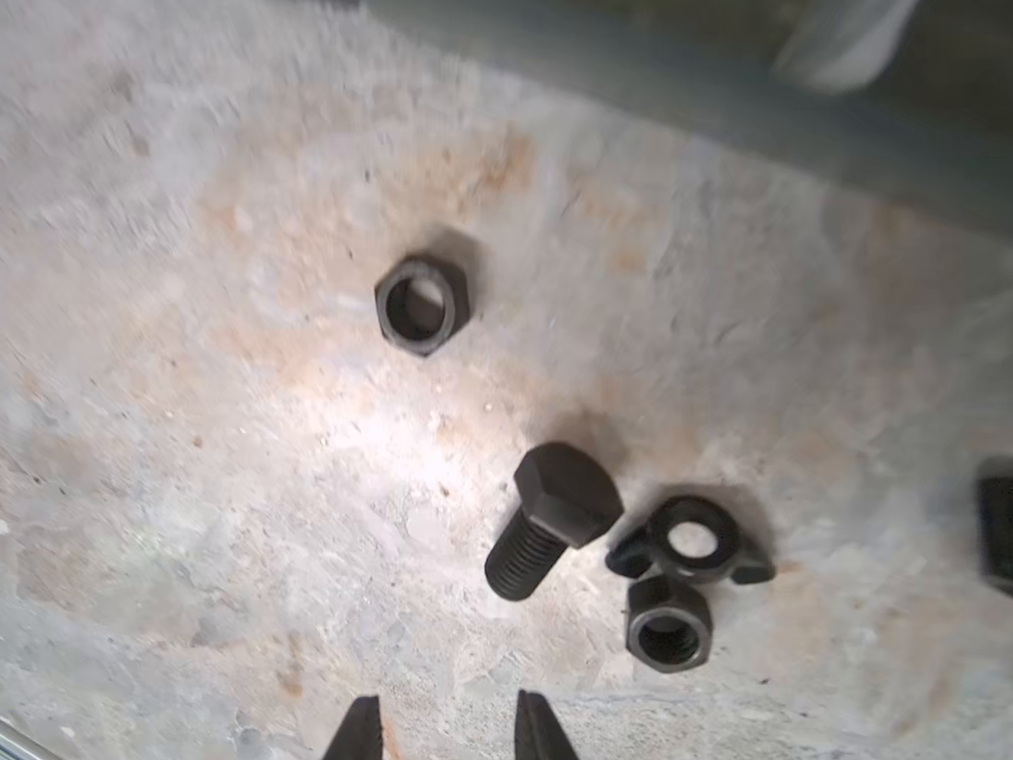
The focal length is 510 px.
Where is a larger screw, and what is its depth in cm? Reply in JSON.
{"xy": [567, 512], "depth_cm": 11.7}
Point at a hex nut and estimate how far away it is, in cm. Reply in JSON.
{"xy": [424, 307], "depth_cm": 12.9}
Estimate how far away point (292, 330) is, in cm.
14.7
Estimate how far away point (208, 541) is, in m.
0.185
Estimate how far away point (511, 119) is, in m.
0.114
